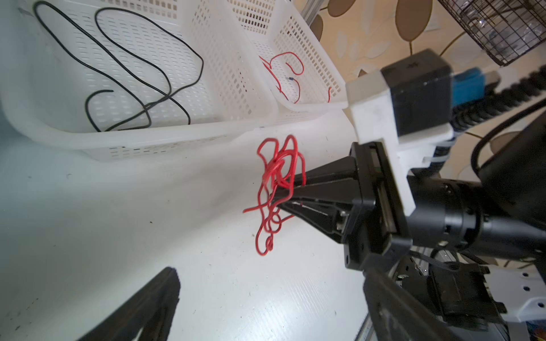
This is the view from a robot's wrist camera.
what is distance of the spot at (185, 139) to the camera
[cm]
~19.8 centimetres.
Range to the spot at (289, 125)? [cm]
~46.2 centimetres.
Could you estimate how far the spot at (372, 118) is from the camera? [cm]
~10.4 centimetres.
Tell me the distance between the camera and the spot at (315, 220). [cm]
~18.1 centimetres.
Using depth, how far is the spot at (292, 95) from the spot at (315, 220)? [cm]
~40.3 centimetres.
Has the spot at (231, 276) got more than 20 centimetres of space between it and the camera?
Yes.
Which is further off, the spot at (132, 282) or the spot at (292, 95)?
The spot at (292, 95).
